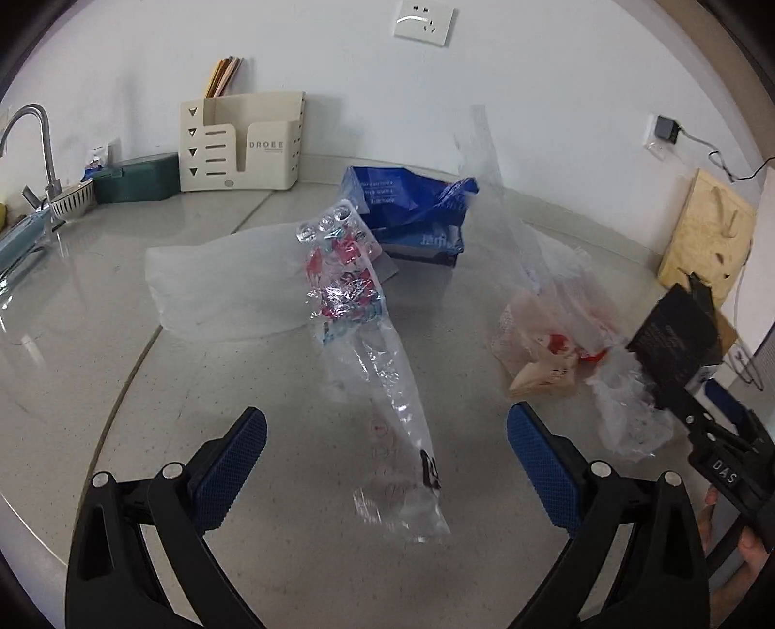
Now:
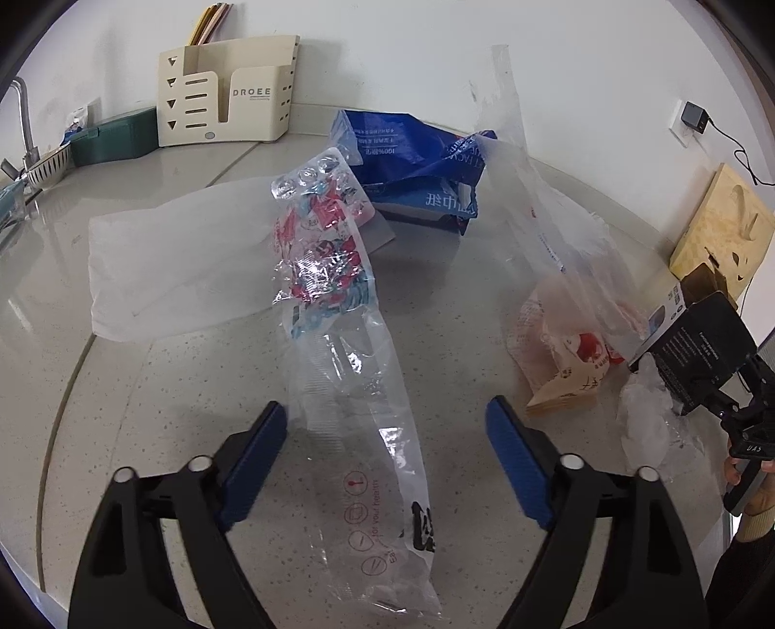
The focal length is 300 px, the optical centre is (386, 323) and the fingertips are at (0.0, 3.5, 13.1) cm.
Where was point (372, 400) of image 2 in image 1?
[387, 384]
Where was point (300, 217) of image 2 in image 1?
[324, 256]
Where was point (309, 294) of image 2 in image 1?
[336, 312]
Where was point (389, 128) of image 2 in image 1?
[388, 180]
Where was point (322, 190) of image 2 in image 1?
[341, 235]
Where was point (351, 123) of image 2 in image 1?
[358, 178]
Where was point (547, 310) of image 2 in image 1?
[520, 318]
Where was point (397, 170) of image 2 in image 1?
[397, 216]
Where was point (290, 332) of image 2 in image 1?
[322, 340]
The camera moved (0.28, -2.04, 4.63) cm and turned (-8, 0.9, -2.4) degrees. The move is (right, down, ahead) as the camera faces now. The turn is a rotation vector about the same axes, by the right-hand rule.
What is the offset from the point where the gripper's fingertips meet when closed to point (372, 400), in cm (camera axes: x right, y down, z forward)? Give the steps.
In image 1: (387, 384)
Lens distortion: small
With the camera's turn undone = (387, 384) rotated by (8, -0.9, 2.4) degrees = (381, 341)
Disparity in y = 341 − 400 = -59 px
Pixels from centre = 341 − 323 = 18 px
Depth = (focal length × move down − pixels from centre × move ahead) / disparity = (300 × (-2.04) − 18 × 4.63) / (-59) = (-612 − 83.34) / (-59) = -695.34 / (-59) = 11.8 cm
Right of the camera = (x − centre x) × depth / focal length = (372 − 386) × 11.8 / 300 = -0.6 cm
Down from the camera = (y − centre y) × depth / focal length = (400 − 323) × 11.8 / 300 = 3.0 cm
From the fingertips = (right, down, depth) − fingertips = (-0.6, 3.0, 11.8) − (0.0, 3.5, 13.1) = (-0.6, -0.5, -1.3) cm
Between the fingers? yes
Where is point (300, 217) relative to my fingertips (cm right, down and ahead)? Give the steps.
In image 1: (324, 256)
Lens distortion: too large to triangulate
Estimated depth ≈ 15.7 cm
Right of the camera ≈ -4.9 cm
Down from the camera ≈ -5.9 cm
From the fingertips = (right, down, depth) − fingertips = (-4.9, -5.9, 15.7) − (0.0, 3.5, 13.1) = (-4.9, -9.4, 2.6) cm
Between the fingers? no
